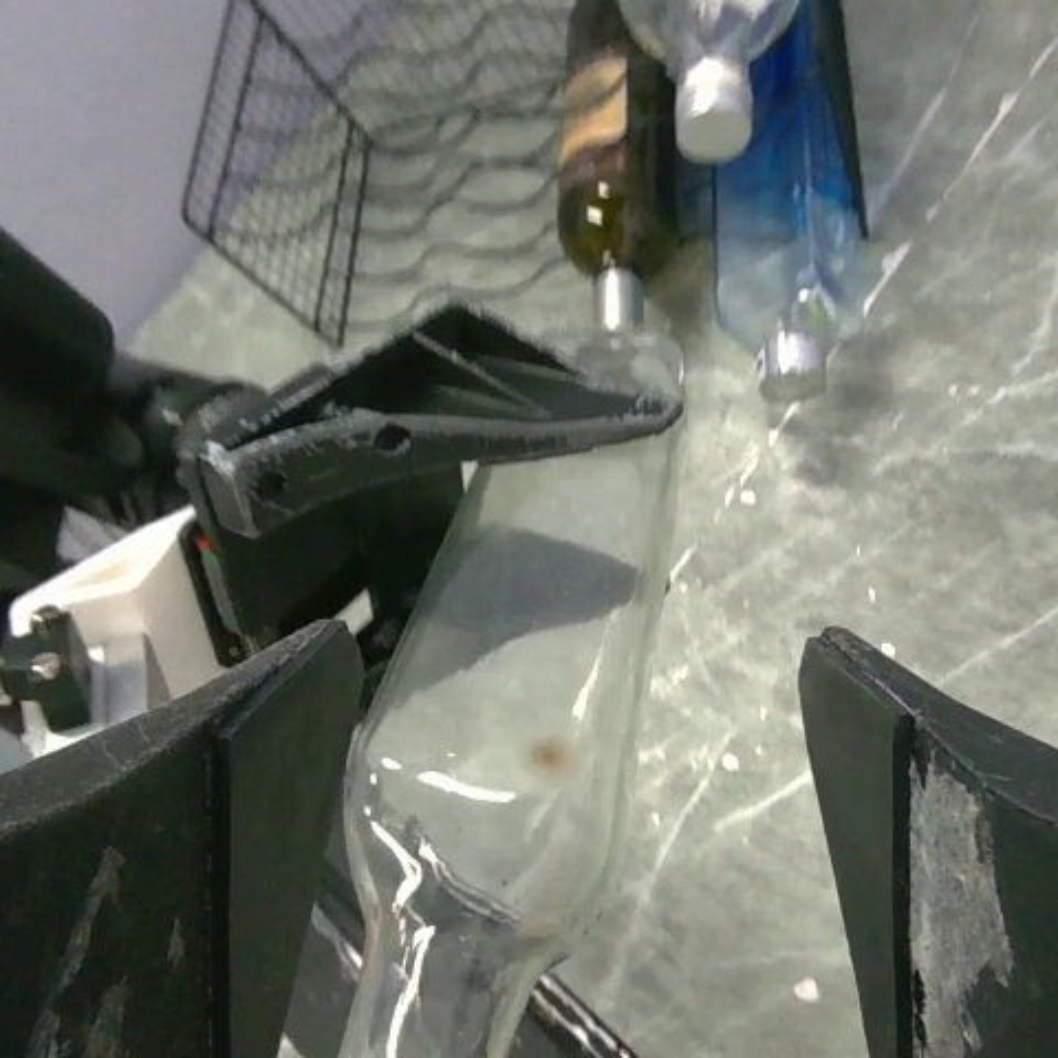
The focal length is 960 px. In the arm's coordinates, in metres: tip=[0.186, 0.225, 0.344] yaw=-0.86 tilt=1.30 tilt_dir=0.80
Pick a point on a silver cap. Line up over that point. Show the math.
Silver cap: at (713, 87)
Where the gripper would land: (850, 844)
Offset right in the image ≈ -0.008 m
Offset up in the image ≈ 0.299 m
Image right, in the arm's axes = (cos(yaw), sin(yaw)) = (cos(-0.86), sin(-0.86)) = (0.652, -0.758)
Image up, in the arm's axes = (-sin(yaw), cos(yaw)) = (0.758, 0.652)
Move = offset right × image right + offset up × image up = -0.008 × (0.652, -0.758) + 0.299 × (0.758, 0.652) = (0.221, 0.201) m
Goal = tip + move = (0.186, 0.225) + (0.221, 0.201) = (0.407, 0.426) m
Length of the move = √(0.221² + 0.201²) = 0.299 m
Already lined up (within 0.02 m)? 0.299 ≥ 0.02, so no
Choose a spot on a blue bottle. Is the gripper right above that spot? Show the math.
Blue bottle: at (790, 232)
Where the gripper would land: (850, 844)
Offset right in the image ≈ 0.007 m (measured parallel to the ground, though from here the point appears left of the landing spot)
Offset up in the image ≈ 0.289 m
Image right, in the arm's axes = (cos(yaw), sin(yaw)) = (cos(-0.86), sin(-0.86)) = (0.652, -0.758)
Image up, in the arm's axes = (-sin(yaw), cos(yaw)) = (0.758, 0.652)
Move = offset right × image right + offset up × image up = 0.007 × (0.652, -0.758) + 0.289 × (0.758, 0.652) = (0.224, 0.183) m
Goal = tip + move = (0.186, 0.225) + (0.224, 0.183) = (0.410, 0.408) m
Length of the move = √(0.224² + 0.183²) = 0.289 m
Lined up (within 0.02 m)? 0.289 ≥ 0.02, so no
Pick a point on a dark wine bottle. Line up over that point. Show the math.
Dark wine bottle: at (616, 221)
Where the gripper would land: (850, 844)
Offset right in the image ≈ -0.088 m
Offset up in the image ≈ 0.329 m
Image right, in the arm's axes = (cos(yaw), sin(yaw)) = (cos(-0.86), sin(-0.86)) = (0.652, -0.758)
Image up, in the arm's axes = (-sin(yaw), cos(yaw)) = (0.758, 0.652)
Move = offset right × image right + offset up × image up = -0.088 × (0.652, -0.758) + 0.329 × (0.758, 0.652) = (0.192, 0.281) m
Goal = tip + move = (0.186, 0.225) + (0.192, 0.281) = (0.378, 0.506) m
Length of the move = √(0.192² + 0.281²) = 0.340 m
Already lined up (within 0.02 m)? 0.340 ≥ 0.02, so no
